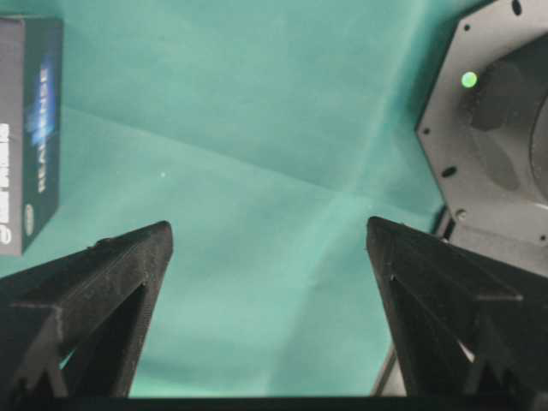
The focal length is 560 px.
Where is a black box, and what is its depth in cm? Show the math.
Location: (31, 40)
Endpoints: (31, 16), (31, 241)
Span in the image = 241 − 16 = 225 px
Actual span ≈ 14.0 cm
Distance = focal length × actual span / span in the image = 560 × 14.0 / 225 = 34.8 cm
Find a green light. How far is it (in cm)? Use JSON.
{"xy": [468, 80], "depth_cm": 40.6}
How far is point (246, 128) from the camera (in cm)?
42.4
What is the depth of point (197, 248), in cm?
45.2
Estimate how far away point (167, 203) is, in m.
0.44
